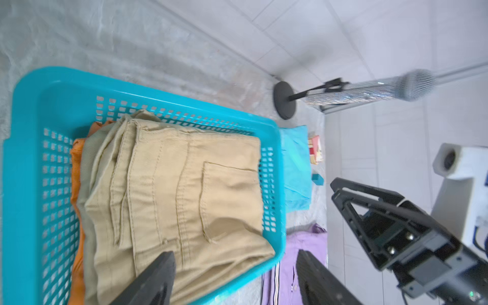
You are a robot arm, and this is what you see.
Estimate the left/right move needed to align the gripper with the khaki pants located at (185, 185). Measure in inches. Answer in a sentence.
Measured sideways from the fingers, the position of the khaki pants located at (185, 185) is 3 inches to the left.
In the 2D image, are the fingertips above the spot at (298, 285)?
Yes.
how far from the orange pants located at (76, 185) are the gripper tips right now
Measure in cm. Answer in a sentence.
Measured at the fingertips, my distance to the orange pants located at (76, 185) is 21 centimetres.
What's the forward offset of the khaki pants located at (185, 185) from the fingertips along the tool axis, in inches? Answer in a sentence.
The along-axis distance from the fingertips to the khaki pants located at (185, 185) works out to 6 inches.
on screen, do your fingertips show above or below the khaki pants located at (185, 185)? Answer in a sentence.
The fingertips appear below the khaki pants located at (185, 185) in the photo.
